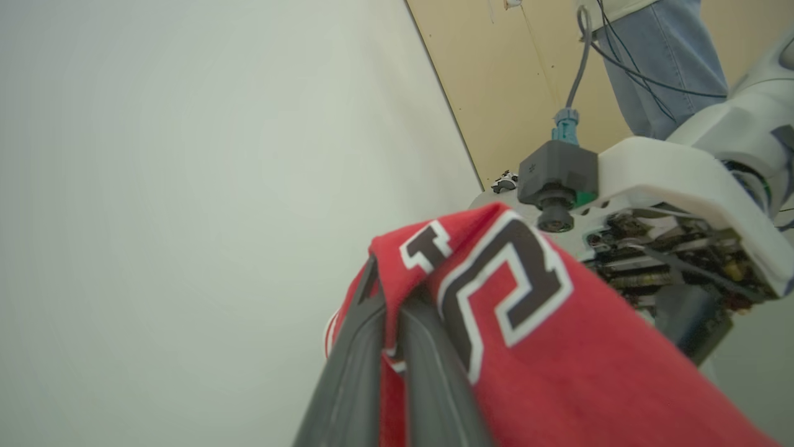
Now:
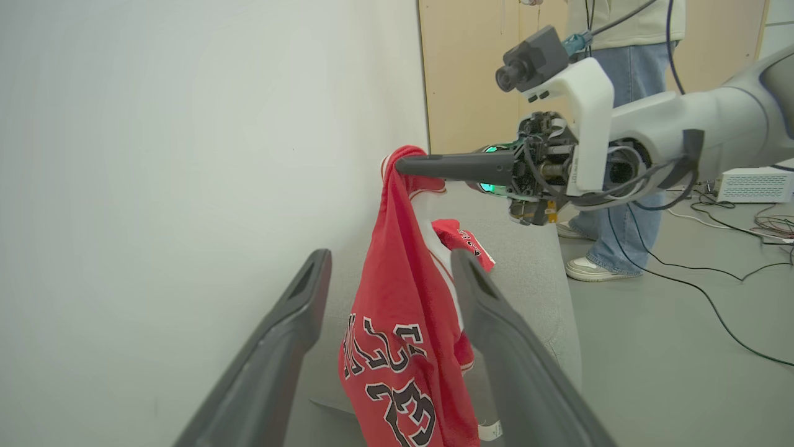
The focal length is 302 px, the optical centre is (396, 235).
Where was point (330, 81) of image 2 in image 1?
[366, 140]
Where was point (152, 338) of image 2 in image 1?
[278, 411]
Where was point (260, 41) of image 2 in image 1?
[302, 131]
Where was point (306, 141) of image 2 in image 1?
[361, 200]
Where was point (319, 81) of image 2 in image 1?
[358, 144]
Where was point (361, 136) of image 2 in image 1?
[407, 178]
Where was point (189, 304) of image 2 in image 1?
[301, 374]
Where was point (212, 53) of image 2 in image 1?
[269, 156]
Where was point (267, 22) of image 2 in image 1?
[303, 113]
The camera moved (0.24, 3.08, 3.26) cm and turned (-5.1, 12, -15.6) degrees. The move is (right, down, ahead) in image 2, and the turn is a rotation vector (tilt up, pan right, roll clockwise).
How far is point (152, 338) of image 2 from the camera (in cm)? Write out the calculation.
Same point in image 1: (278, 411)
Lens distortion: too large to triangulate
Depth ≈ 62.3 cm
